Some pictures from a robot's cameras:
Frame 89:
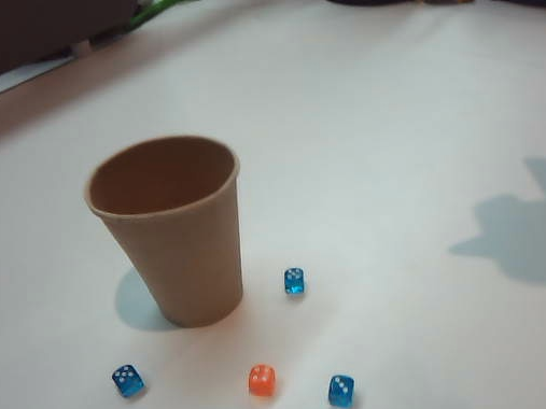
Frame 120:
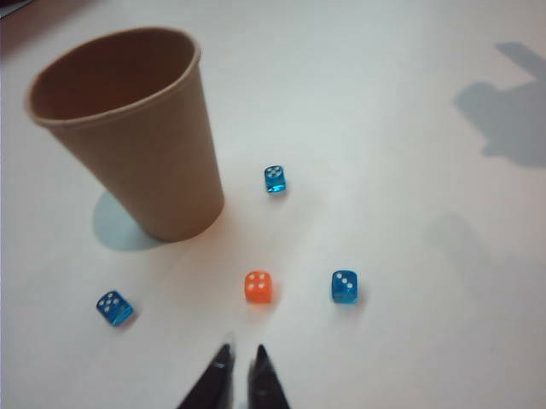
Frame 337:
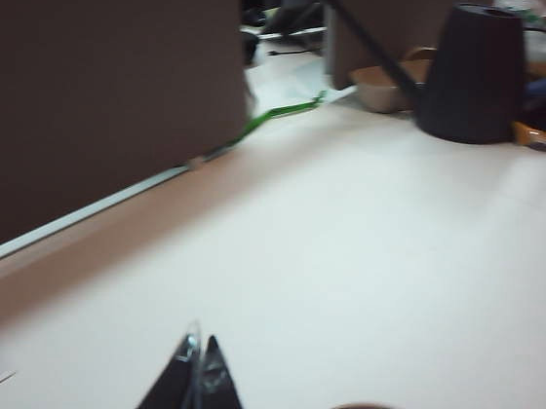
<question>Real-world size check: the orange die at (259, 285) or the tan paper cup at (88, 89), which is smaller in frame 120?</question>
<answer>orange die</answer>
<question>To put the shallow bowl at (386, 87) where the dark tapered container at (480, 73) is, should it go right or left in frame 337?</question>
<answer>right</answer>
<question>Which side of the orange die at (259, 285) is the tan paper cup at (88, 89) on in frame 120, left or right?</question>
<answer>left</answer>
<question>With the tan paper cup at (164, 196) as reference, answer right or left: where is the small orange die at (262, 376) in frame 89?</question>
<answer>right</answer>
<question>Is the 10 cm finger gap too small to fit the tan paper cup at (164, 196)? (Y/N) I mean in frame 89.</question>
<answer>N</answer>
